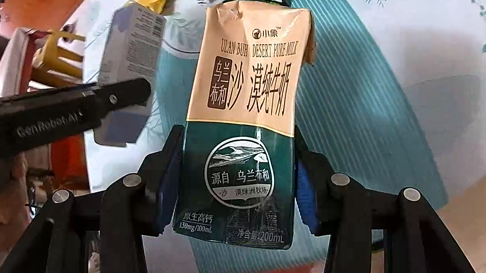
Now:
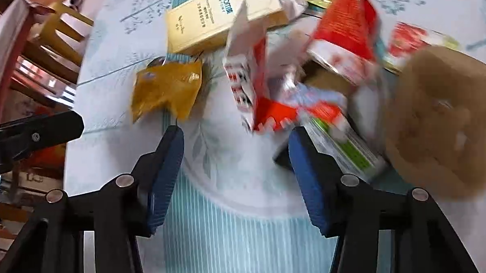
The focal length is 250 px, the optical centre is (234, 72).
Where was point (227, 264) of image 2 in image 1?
hidden
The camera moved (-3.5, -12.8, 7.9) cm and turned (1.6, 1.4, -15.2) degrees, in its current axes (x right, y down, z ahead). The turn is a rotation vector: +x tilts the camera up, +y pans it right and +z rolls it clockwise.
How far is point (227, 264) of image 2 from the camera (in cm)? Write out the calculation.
Match in image 1: hidden, so can't triangulate
Estimated depth: about 15.7 cm
